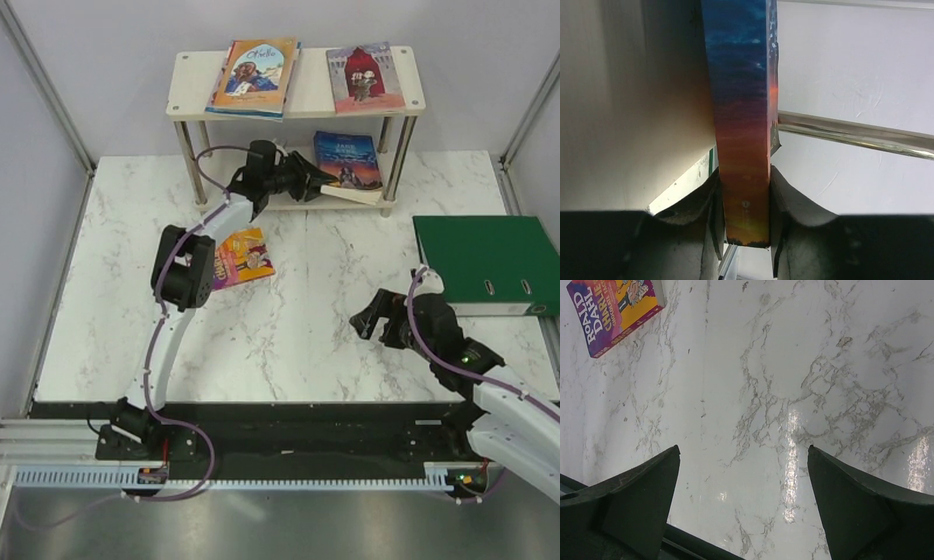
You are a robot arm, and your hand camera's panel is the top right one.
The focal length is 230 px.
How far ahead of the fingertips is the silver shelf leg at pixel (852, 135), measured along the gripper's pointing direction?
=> 81 mm
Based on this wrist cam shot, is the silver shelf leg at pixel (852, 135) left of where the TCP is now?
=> No
